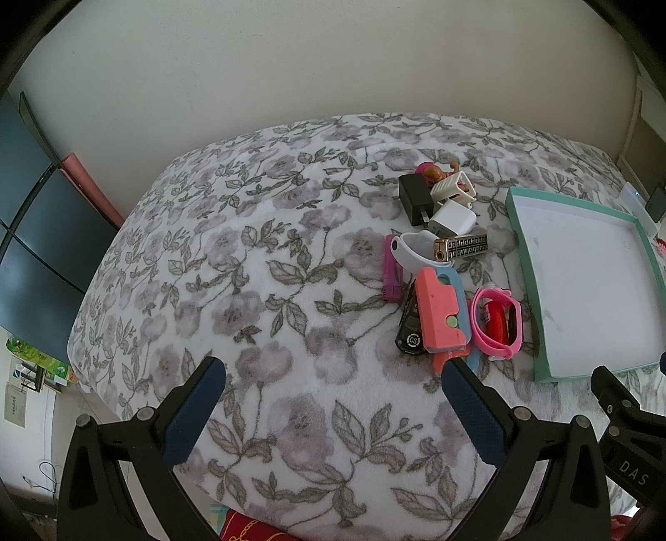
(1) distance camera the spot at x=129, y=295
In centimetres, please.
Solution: 36.4 cm
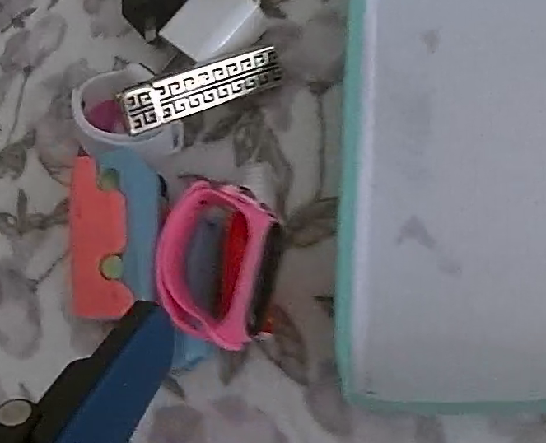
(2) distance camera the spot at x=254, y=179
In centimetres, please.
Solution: 23.6 cm
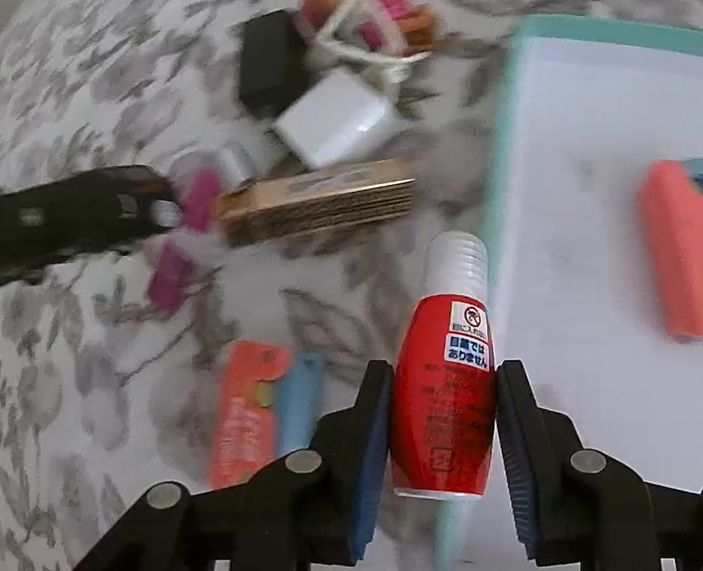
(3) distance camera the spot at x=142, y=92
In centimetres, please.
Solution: 29.3 cm
